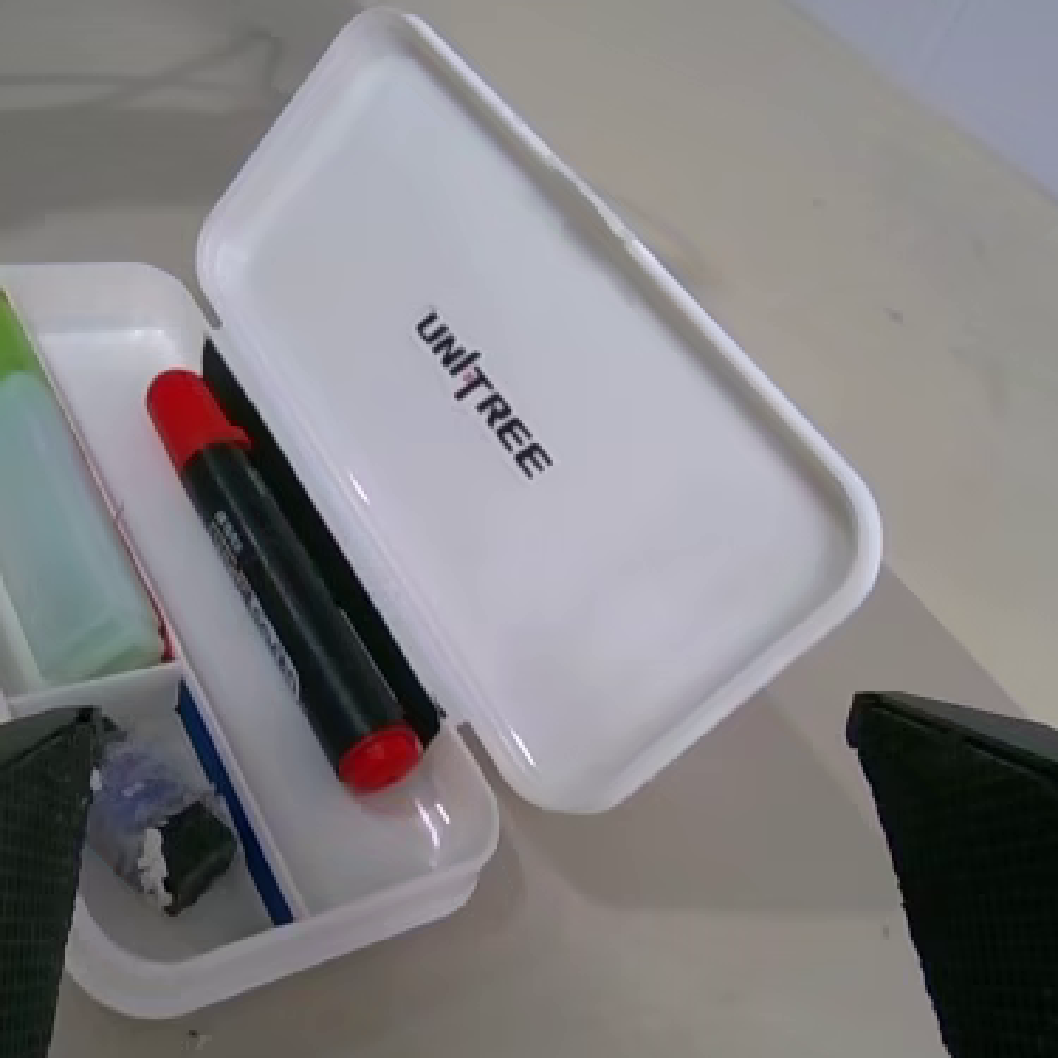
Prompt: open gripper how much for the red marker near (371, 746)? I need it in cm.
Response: 1.6 centimeters

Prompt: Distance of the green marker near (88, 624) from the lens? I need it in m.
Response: 0.216 meters

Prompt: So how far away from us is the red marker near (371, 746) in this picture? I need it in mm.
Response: 214 millimeters

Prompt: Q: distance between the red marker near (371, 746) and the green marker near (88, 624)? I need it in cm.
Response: 6.0 centimeters

